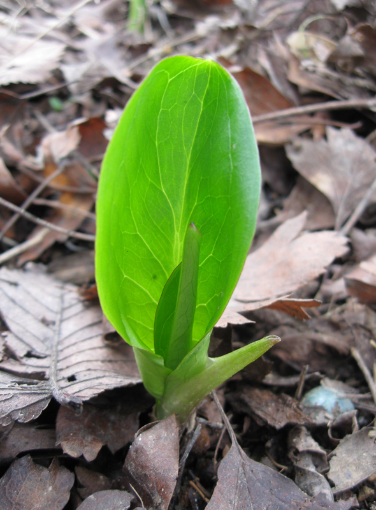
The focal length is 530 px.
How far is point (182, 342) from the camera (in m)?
0.11
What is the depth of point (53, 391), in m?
0.11
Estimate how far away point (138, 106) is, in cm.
10.6
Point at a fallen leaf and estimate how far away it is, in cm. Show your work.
Pixel: (288, 261)
Opposite edges: (232, 298), (336, 233)
Size in the image = √((336 − 232)² + (298 − 233)²) = 123 px
Real size ≈ 3.5 cm
Depth = focal length × real size / size in the image = 530 × 3.5 / 123 = 15.1 cm
